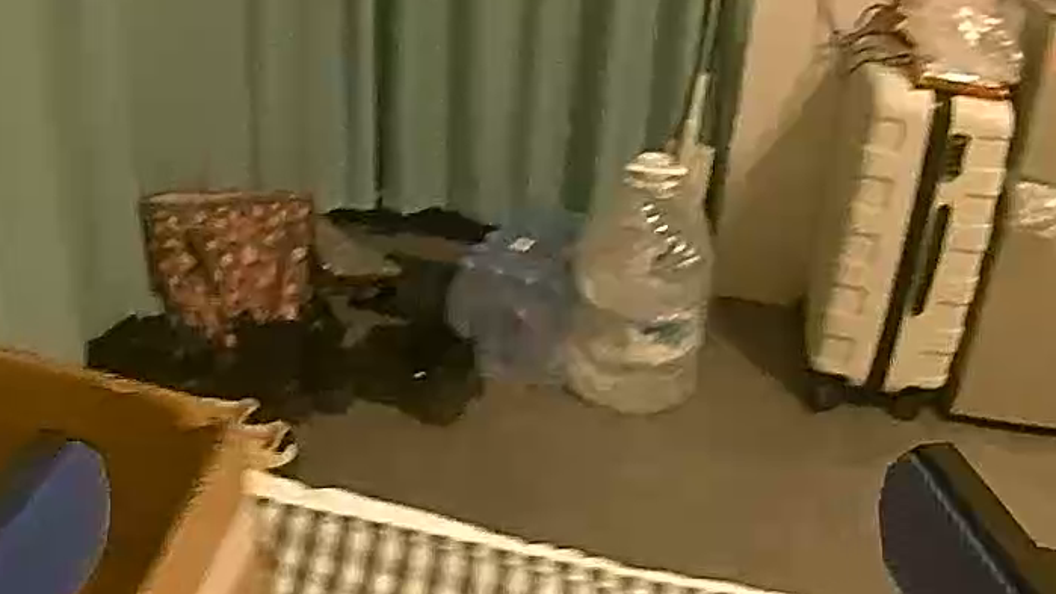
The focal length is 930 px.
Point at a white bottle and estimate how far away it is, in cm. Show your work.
Location: (645, 257)
Opposite edges: (625, 410), (657, 152)
Apparent size = sqrt((657 - 625)**2 + (410 - 152)**2) = 260 px
True size ~ 45.8 cm
Distance = focal length * true size / apparent size = 930 * 45.8 / 260 = 163.8 cm
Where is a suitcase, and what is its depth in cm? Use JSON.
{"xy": [905, 230], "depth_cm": 148.9}
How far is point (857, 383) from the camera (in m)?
1.61
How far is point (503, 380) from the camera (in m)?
1.67
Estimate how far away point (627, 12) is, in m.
1.95
